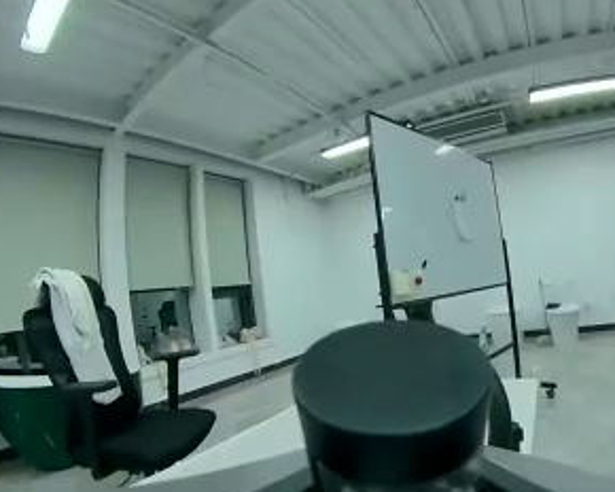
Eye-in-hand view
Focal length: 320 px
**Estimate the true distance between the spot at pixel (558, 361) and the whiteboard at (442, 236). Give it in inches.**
About 79.0 inches.

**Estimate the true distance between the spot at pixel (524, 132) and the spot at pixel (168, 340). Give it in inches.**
About 184.3 inches.

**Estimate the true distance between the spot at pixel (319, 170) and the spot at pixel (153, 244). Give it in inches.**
About 101.7 inches.

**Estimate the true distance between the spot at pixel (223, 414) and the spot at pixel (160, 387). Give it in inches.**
About 31.3 inches.

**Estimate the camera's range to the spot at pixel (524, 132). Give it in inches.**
About 125.4 inches.

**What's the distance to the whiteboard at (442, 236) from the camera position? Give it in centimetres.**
About 154.6 centimetres.

